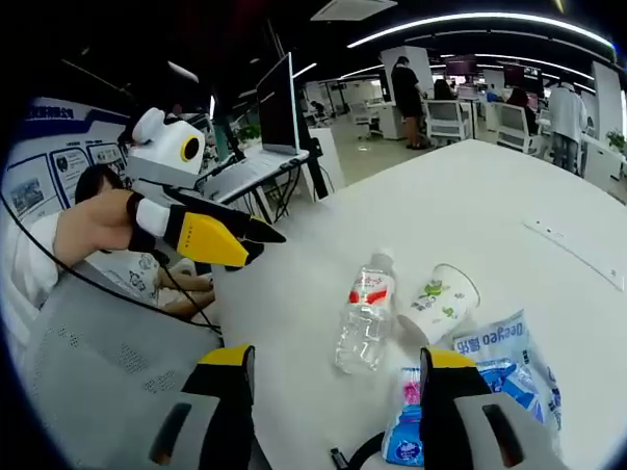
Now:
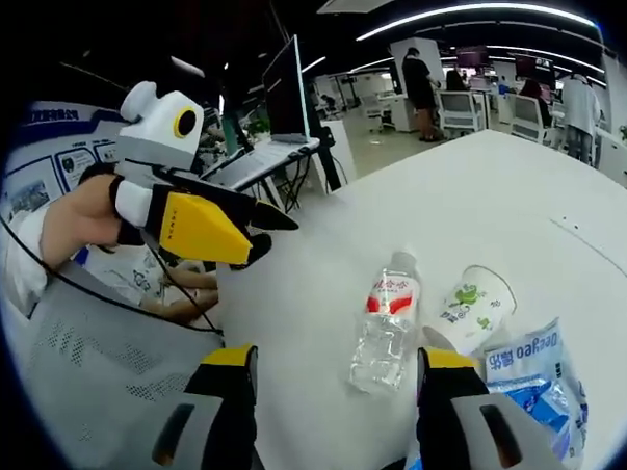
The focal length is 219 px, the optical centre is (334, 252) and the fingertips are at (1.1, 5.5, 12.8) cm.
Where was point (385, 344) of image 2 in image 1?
[363, 328]
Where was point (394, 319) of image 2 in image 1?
[373, 310]
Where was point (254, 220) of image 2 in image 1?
[248, 233]
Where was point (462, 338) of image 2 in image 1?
[429, 324]
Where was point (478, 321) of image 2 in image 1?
[443, 310]
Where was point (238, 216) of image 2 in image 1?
[236, 229]
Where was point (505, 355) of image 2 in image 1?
[472, 341]
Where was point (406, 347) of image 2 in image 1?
[383, 334]
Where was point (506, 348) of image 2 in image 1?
[473, 336]
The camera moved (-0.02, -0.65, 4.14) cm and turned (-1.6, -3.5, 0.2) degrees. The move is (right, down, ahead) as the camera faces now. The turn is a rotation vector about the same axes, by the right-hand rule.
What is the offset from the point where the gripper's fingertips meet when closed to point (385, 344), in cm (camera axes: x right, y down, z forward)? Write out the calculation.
Match in image 1: (363, 328)
Lens distortion: too large to triangulate
Estimated depth ≈ 18.2 cm
Right of the camera ≈ 4.6 cm
Down from the camera ≈ 8.3 cm
From the fingertips = (right, down, depth) − fingertips = (4.6, 8.3, 18.2) − (1.1, 5.5, 12.8) = (3.5, 2.8, 5.4) cm
If I closed now, would that point be between the fingertips? no
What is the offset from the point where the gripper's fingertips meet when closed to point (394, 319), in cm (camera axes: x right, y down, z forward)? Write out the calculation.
Match in image 1: (373, 310)
Lens distortion: too large to triangulate
Estimated depth ≈ 18.5 cm
Right of the camera ≈ 5.3 cm
Down from the camera ≈ 6.0 cm
From the fingertips = (right, down, depth) − fingertips = (5.3, 6.0, 18.5) − (1.1, 5.5, 12.8) = (4.2, 0.5, 5.7) cm
If I closed now, would that point be between the fingertips? no
